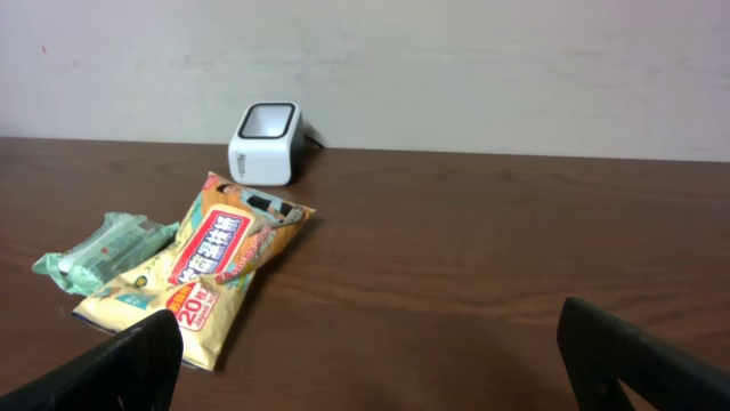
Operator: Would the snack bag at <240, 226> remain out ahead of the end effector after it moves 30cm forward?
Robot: No
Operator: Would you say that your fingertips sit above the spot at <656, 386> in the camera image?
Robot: Yes.
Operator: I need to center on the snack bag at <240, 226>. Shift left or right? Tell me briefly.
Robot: Left, as far as I can tell.
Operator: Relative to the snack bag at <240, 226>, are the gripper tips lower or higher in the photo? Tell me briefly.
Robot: The gripper tips are lower in the photo.
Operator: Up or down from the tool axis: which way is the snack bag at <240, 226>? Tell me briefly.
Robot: Go down.
